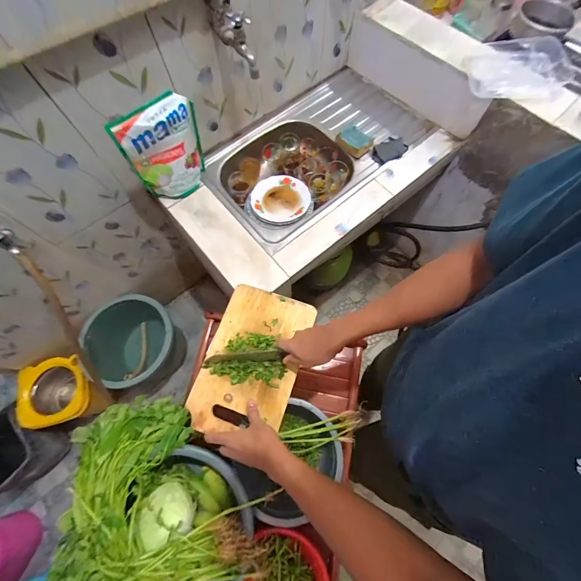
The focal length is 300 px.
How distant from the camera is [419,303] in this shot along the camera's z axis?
40.5 cm

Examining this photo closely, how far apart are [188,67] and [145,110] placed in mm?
163

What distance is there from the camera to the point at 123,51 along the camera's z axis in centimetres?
60.8

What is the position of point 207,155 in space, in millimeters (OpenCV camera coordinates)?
(-252, -406, 894)

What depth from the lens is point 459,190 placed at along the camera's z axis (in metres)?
1.05

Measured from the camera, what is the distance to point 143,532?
553mm

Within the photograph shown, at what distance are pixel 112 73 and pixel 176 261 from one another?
71.3 cm

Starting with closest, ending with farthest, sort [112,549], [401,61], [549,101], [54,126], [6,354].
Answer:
[112,549] → [54,126] → [549,101] → [401,61] → [6,354]

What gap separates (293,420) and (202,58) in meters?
0.88

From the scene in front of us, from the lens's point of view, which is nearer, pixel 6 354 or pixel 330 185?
pixel 330 185

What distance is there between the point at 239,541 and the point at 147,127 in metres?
0.86

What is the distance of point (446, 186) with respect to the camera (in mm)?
1073

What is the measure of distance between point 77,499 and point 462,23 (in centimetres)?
198.5

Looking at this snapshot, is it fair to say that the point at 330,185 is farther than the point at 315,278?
No

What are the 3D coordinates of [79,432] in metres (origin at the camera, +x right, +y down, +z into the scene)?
(-0.419, 0.282, 0.589)

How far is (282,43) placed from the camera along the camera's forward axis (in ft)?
2.66

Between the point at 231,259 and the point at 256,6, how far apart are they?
0.60m

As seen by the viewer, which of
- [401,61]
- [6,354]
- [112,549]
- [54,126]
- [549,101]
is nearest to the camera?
[112,549]

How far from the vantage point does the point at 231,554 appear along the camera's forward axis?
0.51m

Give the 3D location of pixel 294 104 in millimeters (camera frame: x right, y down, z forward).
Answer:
(12, -613, 974)

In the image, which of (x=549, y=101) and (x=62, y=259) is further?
(x=62, y=259)

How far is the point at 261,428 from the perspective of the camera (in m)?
0.49

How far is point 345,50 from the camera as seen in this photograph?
93.2cm
